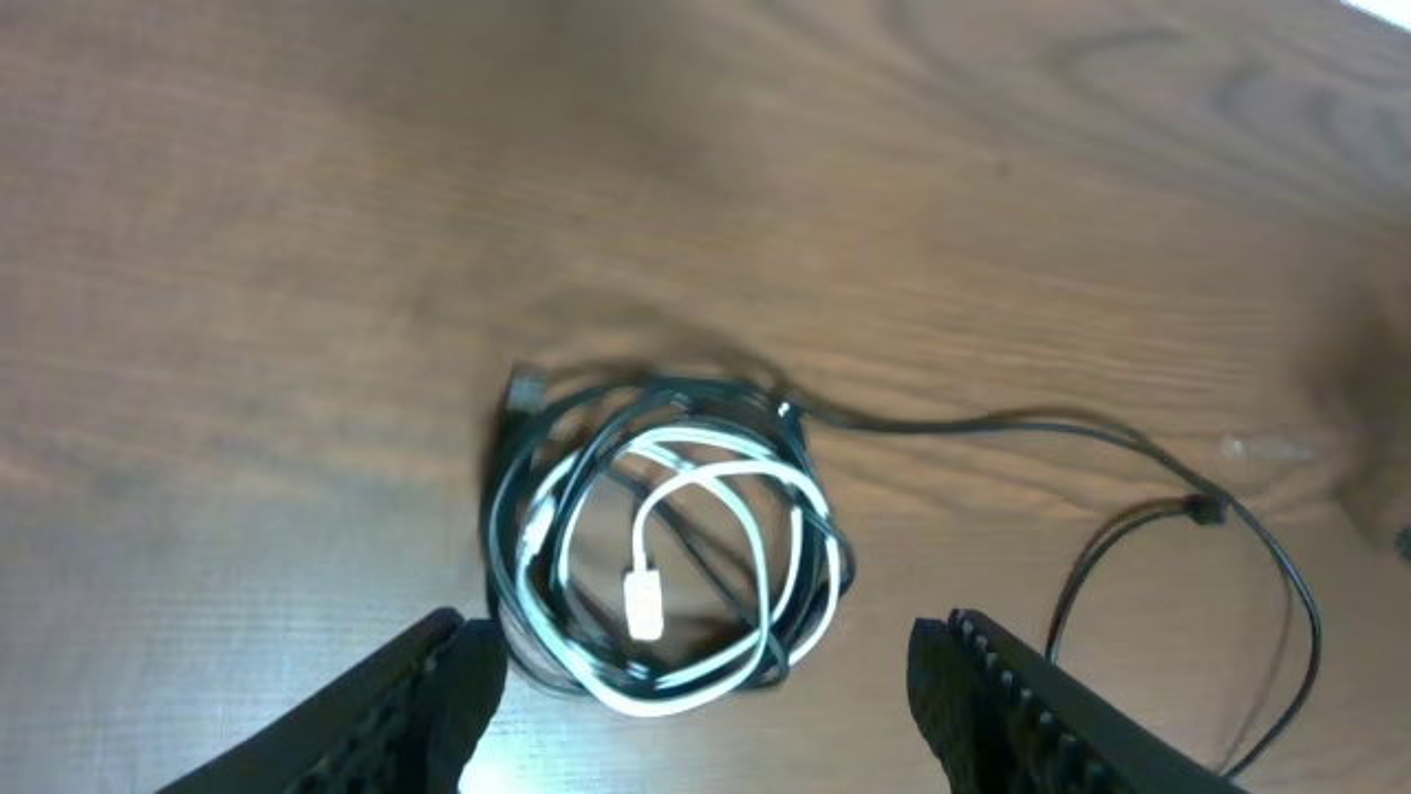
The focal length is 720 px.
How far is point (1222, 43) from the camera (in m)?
0.435
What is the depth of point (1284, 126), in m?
0.455
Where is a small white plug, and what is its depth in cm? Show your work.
Position in the image: (644, 581)
Edges: (643, 570), (643, 640)
Apparent span = 640 − 570 = 70 px
Actual span ≈ 3.0 cm
Distance = focal length × actual span ÷ apparent span = 720 × 3.0 ÷ 70 = 30.9 cm
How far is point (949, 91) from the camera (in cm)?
35.9
